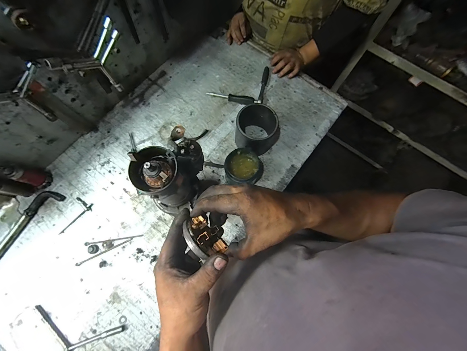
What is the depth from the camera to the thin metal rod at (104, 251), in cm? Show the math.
Edges: (75, 265), (132, 238)
Real span parallel to the image plane ≈ 16.6 cm
Span in the image = √((132 - 75)² + (265 - 238)²) = 63 px
Focal length ≈ 210 px
Distance from the camera = focal length · real span / span in the image = 210 · 16.6 / 63 = 55.3 cm
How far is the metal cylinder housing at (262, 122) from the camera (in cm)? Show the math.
Edges: (258, 103), (258, 155)
Real span parallel to the image plane ≈ 14.7 cm
Span in the image = 155 - 103 = 52 px
Distance from the camera = focal length · real span / span in the image = 210 · 14.7 / 52 = 59.4 cm
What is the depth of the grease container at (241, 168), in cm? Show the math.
Edges: (223, 166), (263, 166)
Real span parallel to the image plane ≈ 10.8 cm
Span in the image = 263 - 223 = 40 px
Distance from the camera = focal length · real span / span in the image = 210 · 10.8 / 40 = 56.7 cm
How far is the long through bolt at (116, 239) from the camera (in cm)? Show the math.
Edges: (84, 244), (142, 236)
Real span parallel to the image plane ≈ 15.7 cm
Span in the image = √((142 - 84)² + (244 - 236)²) = 59 px
Distance from the camera = focal length · real span / span in the image = 210 · 15.7 / 59 = 55.9 cm
